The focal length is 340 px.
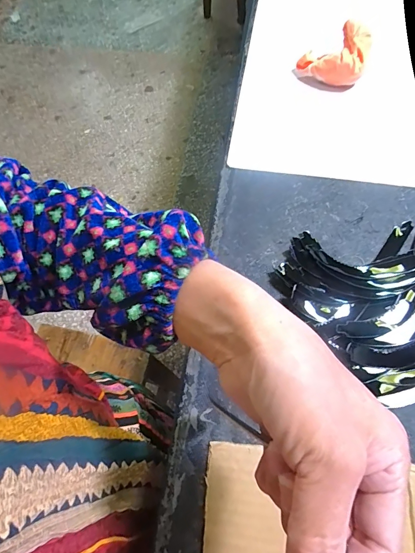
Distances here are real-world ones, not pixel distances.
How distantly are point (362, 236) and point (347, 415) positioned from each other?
0.29 m

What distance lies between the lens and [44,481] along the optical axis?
0.24m

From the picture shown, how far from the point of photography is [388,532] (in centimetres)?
13.7

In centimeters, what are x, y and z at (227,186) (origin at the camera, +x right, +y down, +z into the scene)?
(2.5, -11.3, 42.2)

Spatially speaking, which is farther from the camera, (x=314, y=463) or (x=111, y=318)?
(x=111, y=318)

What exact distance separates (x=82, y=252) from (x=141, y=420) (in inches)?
12.38

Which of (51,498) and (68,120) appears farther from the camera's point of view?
(68,120)

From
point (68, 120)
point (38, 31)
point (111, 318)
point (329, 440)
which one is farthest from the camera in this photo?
point (38, 31)

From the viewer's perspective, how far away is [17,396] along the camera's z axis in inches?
9.65

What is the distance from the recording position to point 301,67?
474mm

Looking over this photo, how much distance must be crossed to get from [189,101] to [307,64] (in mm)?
1273

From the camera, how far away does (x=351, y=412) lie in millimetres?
137

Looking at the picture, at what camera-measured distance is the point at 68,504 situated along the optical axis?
0.894 feet

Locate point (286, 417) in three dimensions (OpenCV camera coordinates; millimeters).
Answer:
(32, 56, 134)

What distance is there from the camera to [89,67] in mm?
1724

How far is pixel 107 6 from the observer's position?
195.3 centimetres

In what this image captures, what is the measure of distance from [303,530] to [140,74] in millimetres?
1955

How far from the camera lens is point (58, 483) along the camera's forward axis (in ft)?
0.86

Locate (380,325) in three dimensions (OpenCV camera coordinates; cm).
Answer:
(17.0, 4.8, 33.0)

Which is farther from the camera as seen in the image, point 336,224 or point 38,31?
point 38,31

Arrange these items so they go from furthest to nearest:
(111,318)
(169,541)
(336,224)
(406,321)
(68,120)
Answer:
(68,120), (336,224), (406,321), (169,541), (111,318)

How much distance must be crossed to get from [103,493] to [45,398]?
0.13 m
